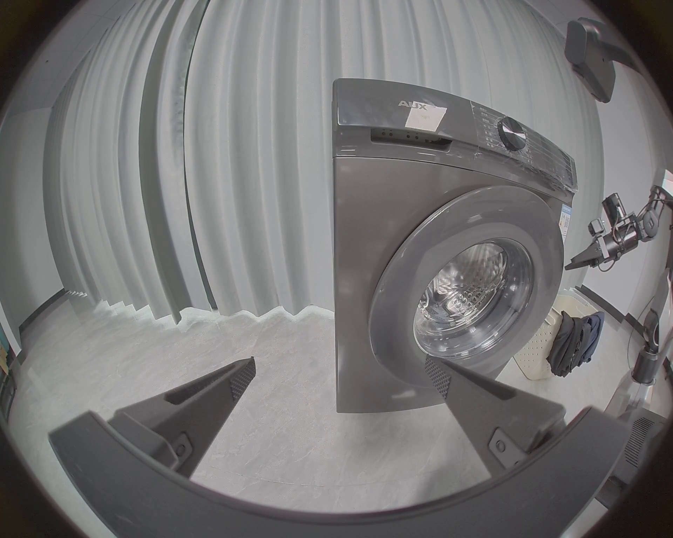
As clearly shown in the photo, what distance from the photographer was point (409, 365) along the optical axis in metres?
0.349

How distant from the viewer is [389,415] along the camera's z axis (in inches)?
19.66

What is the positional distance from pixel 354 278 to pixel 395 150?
203mm

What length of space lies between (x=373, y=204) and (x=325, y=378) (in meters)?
0.666

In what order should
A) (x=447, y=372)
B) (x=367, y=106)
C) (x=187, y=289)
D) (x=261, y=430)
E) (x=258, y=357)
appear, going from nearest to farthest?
1. (x=447, y=372)
2. (x=367, y=106)
3. (x=261, y=430)
4. (x=258, y=357)
5. (x=187, y=289)

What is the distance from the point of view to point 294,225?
83.5 centimetres

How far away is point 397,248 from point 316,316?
826 millimetres

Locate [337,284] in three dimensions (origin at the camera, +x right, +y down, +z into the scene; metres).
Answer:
(0.003, 0.026, 0.305)

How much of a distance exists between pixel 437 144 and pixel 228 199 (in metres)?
0.858

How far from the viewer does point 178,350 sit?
2.296 feet

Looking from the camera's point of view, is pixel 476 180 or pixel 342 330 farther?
pixel 342 330

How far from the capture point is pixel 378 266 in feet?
0.944

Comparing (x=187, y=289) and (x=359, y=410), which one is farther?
(x=187, y=289)

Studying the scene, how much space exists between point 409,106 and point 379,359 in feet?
1.408

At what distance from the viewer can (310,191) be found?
755 mm

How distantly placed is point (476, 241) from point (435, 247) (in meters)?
0.080

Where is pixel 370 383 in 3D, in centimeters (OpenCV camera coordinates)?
(9.0, 29.3, 41.6)

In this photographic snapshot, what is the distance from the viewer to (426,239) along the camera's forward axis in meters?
0.236

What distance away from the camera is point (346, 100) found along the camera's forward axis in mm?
186

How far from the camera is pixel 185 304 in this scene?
893mm

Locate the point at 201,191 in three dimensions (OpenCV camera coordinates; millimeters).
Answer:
(-631, -366, 698)

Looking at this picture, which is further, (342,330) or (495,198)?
(342,330)

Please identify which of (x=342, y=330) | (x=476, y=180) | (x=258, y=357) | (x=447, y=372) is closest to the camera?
(x=447, y=372)
